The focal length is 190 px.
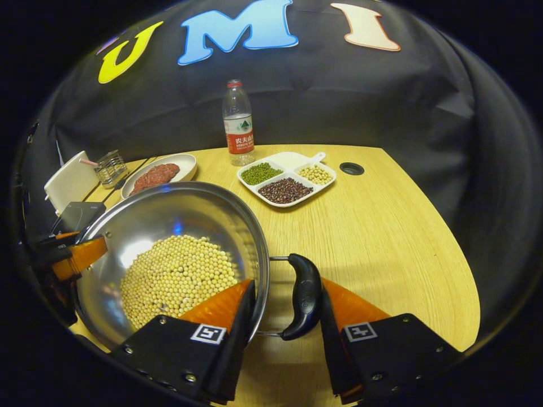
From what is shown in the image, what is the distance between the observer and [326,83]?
0.36 metres

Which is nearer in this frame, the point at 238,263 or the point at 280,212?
the point at 238,263

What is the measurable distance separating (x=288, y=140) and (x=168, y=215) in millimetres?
392

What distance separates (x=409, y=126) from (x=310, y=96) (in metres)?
0.31

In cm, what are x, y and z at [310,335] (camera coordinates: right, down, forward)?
(3.6, 14.4, 12.7)

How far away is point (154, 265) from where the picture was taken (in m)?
0.20

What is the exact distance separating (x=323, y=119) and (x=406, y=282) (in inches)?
18.27

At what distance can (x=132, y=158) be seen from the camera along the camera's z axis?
0.55 meters

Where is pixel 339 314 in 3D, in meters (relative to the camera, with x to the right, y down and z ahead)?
(0.039, 0.073, 0.081)

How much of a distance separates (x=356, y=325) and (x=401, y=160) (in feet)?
1.88

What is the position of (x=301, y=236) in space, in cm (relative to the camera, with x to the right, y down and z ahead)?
(3.9, 5.0, 23.4)

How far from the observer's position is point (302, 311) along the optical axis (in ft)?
0.32

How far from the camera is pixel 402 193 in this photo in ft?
0.92

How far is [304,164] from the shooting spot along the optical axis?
13.87 inches

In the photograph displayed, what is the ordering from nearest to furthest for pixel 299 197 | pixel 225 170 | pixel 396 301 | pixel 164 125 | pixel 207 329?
pixel 207 329, pixel 396 301, pixel 299 197, pixel 225 170, pixel 164 125

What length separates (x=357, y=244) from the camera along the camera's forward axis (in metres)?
0.21

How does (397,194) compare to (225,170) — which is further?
(225,170)

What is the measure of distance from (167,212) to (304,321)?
23.5 centimetres

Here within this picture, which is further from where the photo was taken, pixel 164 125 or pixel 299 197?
pixel 164 125

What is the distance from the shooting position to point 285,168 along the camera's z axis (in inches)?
13.76

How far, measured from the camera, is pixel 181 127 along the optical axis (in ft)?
1.57

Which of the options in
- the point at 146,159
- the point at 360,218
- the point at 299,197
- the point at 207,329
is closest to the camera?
the point at 207,329

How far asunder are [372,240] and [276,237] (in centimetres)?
13.0
